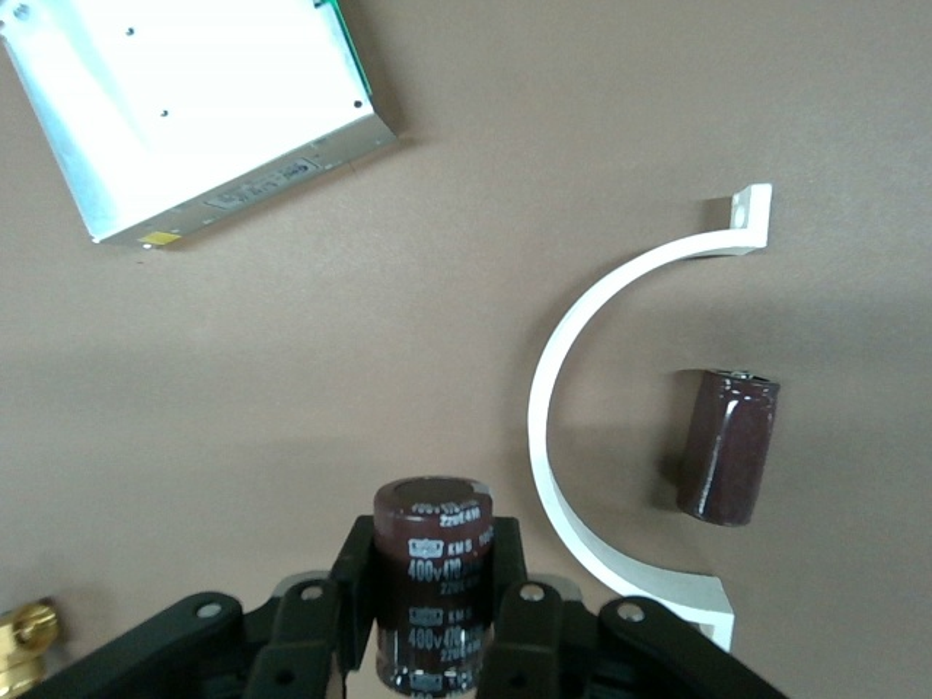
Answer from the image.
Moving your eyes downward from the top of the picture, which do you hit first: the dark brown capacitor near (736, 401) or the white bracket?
the dark brown capacitor

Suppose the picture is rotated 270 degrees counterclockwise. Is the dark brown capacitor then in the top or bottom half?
bottom

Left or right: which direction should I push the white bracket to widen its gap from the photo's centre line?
right

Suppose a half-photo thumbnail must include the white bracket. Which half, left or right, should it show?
right

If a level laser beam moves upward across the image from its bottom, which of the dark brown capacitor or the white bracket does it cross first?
the white bracket

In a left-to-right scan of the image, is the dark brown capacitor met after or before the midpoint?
after

